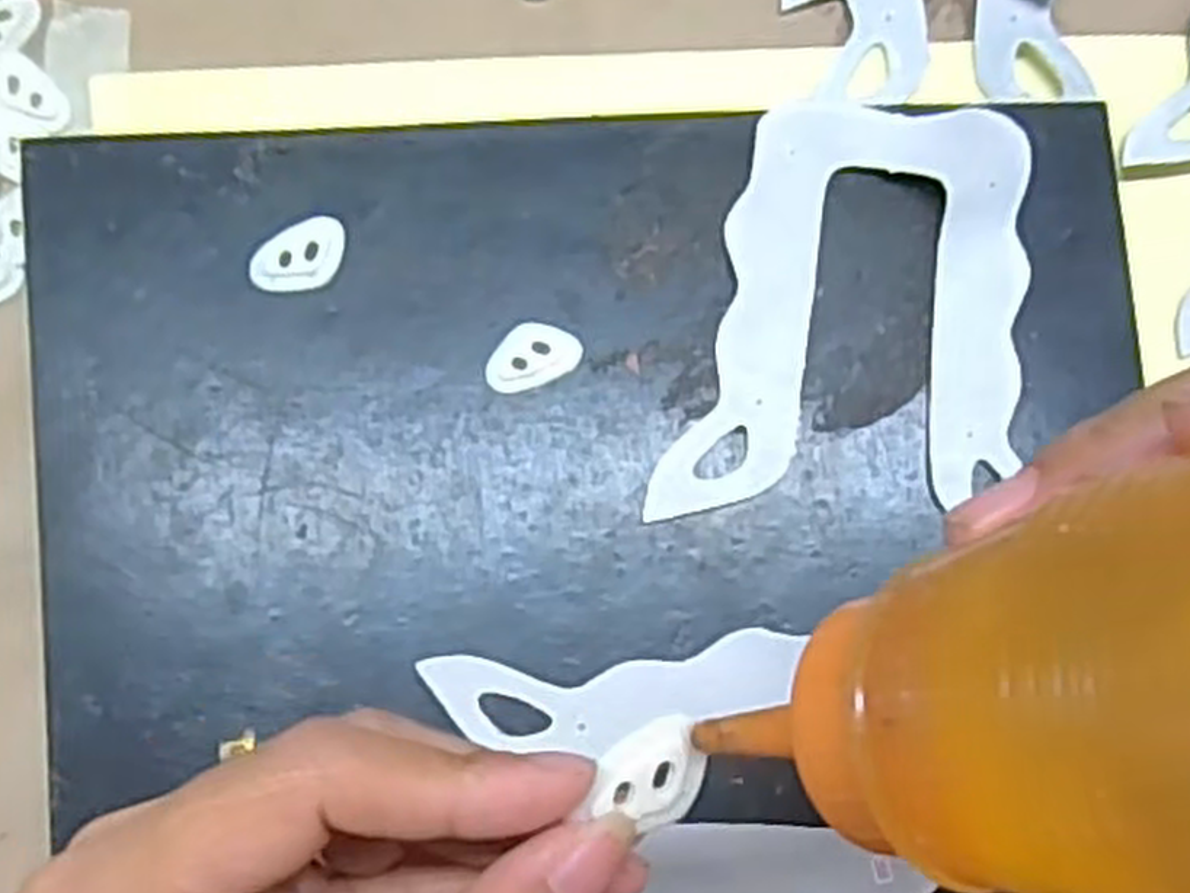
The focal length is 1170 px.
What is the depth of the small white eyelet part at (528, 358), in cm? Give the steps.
Endpoints: (486, 382), (579, 339)
Real size: about 2.7 cm
Size in the image = sqrt((579 - 486)^2 + (382 - 339)^2) = 102 px
Depth = focal length * real size / size in the image = 1170 * 2.7 / 102 = 31.0 cm
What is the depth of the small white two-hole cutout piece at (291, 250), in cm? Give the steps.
Endpoints: (249, 280), (346, 235)
Real size: about 2.8 cm
Size in the image = sqrt((346 - 249)^2 + (280 - 235)^2) = 107 px
Depth = focal length * real size / size in the image = 1170 * 2.8 / 107 = 30.6 cm
